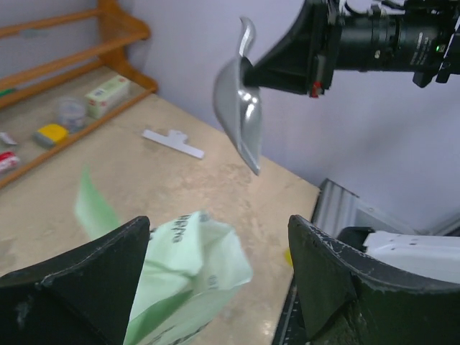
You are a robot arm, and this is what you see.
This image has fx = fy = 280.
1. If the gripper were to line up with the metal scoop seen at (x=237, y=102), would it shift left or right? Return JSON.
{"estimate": "right"}
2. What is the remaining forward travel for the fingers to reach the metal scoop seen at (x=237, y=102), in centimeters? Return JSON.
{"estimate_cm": 15.6}
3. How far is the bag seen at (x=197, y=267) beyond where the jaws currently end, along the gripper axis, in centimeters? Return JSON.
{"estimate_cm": 2.5}
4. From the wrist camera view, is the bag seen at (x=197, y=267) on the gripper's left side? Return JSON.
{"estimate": true}
